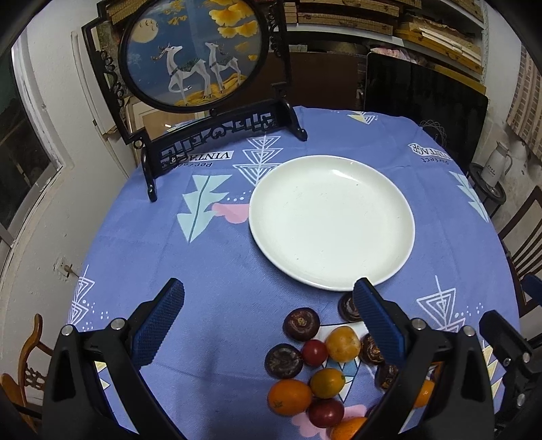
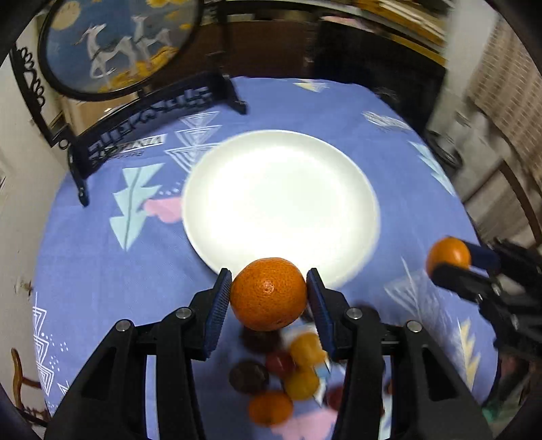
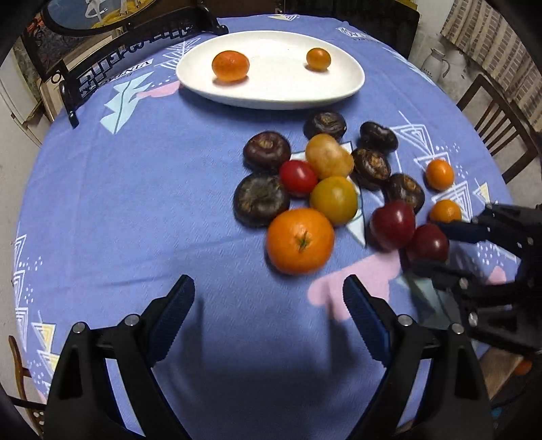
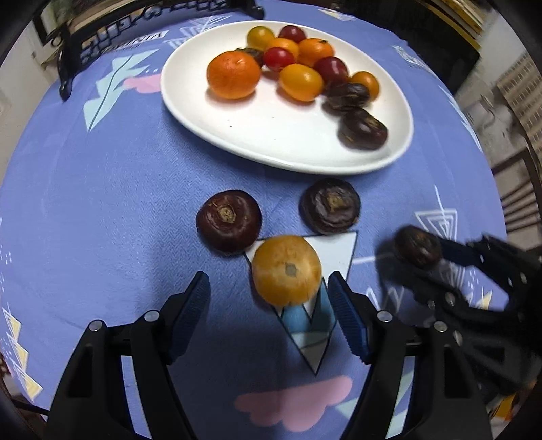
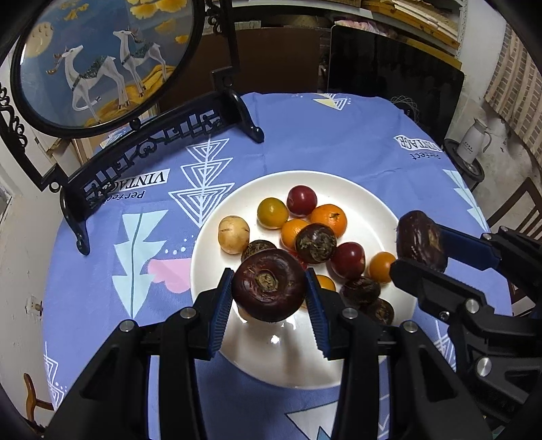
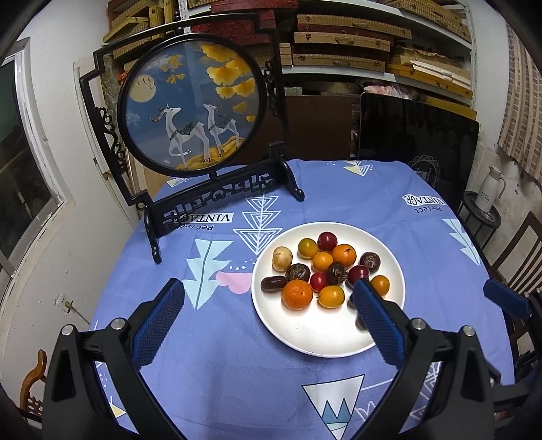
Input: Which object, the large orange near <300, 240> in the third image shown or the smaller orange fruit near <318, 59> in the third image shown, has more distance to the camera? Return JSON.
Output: {"estimate": "smaller orange fruit"}
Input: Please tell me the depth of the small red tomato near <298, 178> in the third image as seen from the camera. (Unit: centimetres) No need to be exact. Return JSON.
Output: {"estimate_cm": 15}
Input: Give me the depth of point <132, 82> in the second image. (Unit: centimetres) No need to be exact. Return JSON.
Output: {"estimate_cm": 25}
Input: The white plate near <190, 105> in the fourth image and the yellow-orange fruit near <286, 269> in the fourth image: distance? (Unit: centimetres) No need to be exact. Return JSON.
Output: {"estimate_cm": 15}
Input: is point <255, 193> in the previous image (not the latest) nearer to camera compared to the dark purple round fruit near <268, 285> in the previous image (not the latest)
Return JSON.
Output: {"estimate": false}
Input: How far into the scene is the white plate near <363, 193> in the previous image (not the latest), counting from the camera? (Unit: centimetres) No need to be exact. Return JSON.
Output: {"estimate_cm": 25}
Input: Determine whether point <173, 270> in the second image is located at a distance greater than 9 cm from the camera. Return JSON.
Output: {"estimate": true}
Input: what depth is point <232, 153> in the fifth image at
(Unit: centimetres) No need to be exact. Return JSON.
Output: {"estimate_cm": 35}
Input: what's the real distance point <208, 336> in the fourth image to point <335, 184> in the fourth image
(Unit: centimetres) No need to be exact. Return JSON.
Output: {"estimate_cm": 13}
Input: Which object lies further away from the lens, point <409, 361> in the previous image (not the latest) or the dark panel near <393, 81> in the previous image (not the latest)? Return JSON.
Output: {"estimate": "dark panel near <393, 81> in the previous image (not the latest)"}
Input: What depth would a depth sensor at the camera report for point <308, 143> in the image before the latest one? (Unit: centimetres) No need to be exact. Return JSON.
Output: {"estimate_cm": 35}
